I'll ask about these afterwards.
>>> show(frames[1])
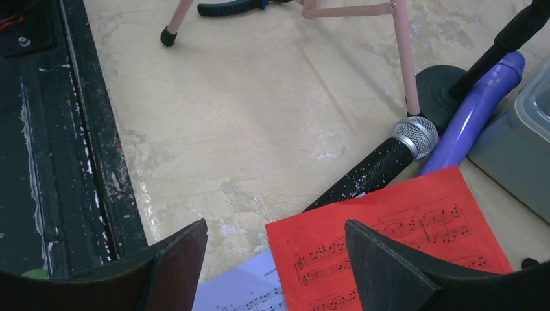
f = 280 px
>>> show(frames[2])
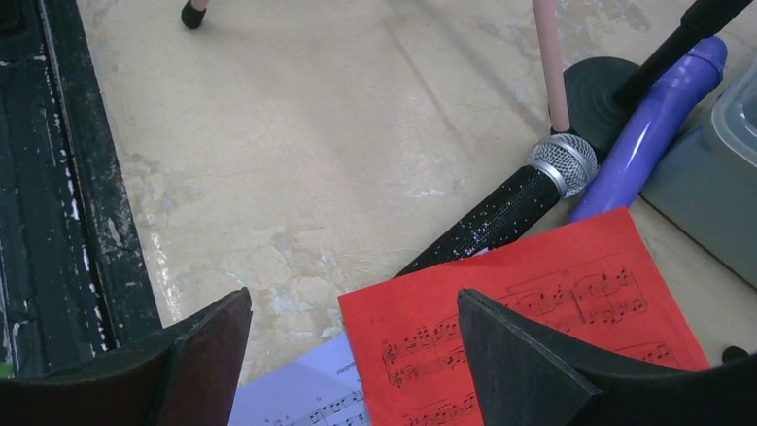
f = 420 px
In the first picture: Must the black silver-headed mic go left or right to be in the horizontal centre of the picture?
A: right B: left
B
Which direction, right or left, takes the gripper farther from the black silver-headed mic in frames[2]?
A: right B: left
B
